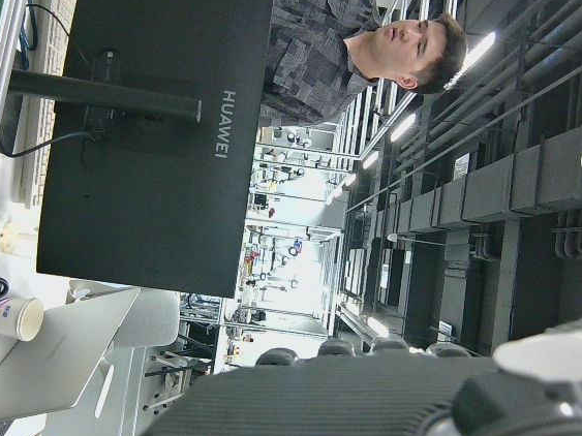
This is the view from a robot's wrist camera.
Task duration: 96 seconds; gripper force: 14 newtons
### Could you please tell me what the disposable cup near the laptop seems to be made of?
It seems to be made of paper.

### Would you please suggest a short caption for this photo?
Man behind a monitor in an office

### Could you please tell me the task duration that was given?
The task duration given is 96 seconds.

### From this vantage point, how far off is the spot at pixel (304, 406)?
Approximately 0.093 m.

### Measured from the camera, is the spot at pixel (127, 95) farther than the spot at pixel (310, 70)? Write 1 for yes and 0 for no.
0

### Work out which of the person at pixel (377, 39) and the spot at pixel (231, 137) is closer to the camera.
The spot at pixel (231, 137), it seems.

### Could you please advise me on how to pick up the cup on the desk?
Grip it gently around its side and keep it upright, in case there is liquid inside.

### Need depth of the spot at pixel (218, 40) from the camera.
It's roughly 0.738 m from the lens.

